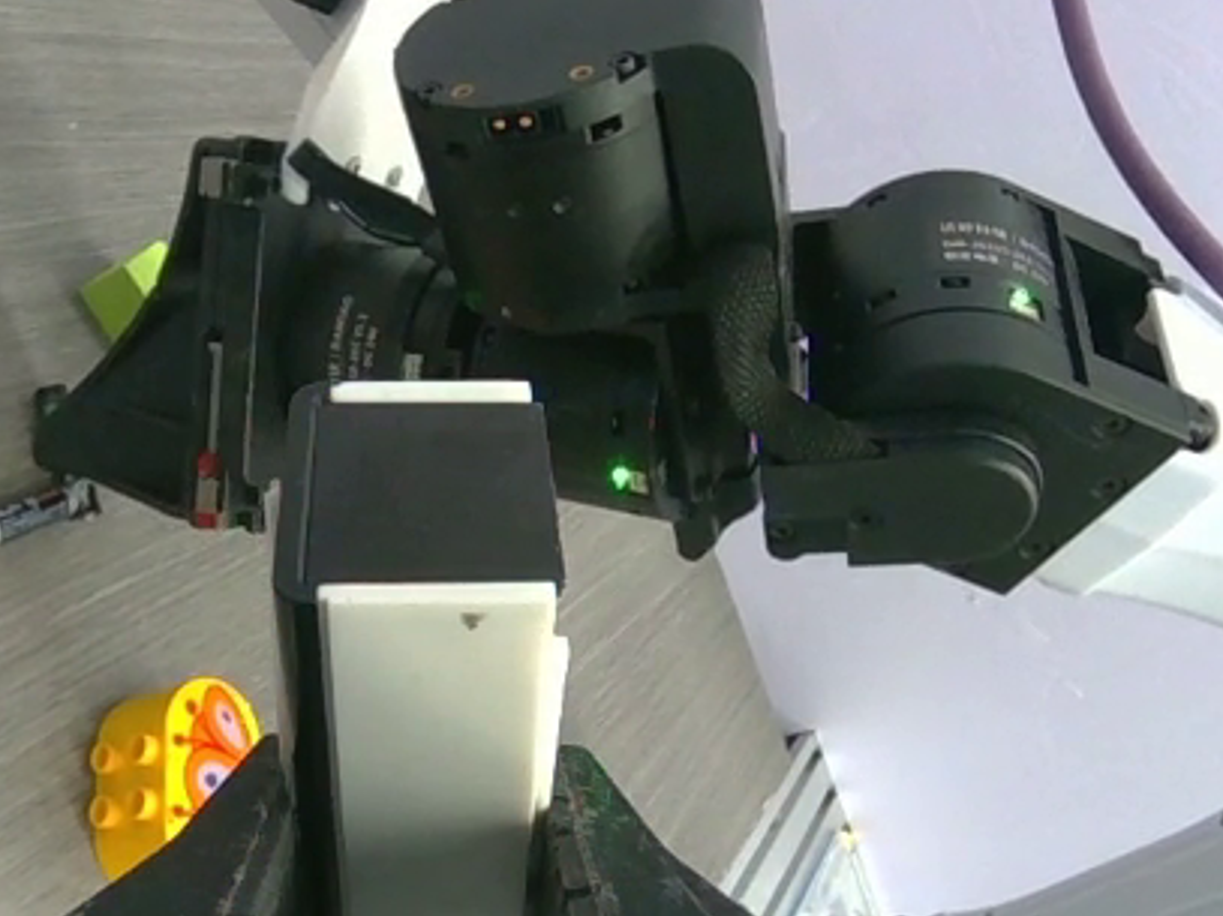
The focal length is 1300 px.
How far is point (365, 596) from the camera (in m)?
0.101
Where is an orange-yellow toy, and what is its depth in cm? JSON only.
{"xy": [178, 734], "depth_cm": 38.0}
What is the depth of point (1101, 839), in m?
0.811
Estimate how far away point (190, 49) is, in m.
0.516
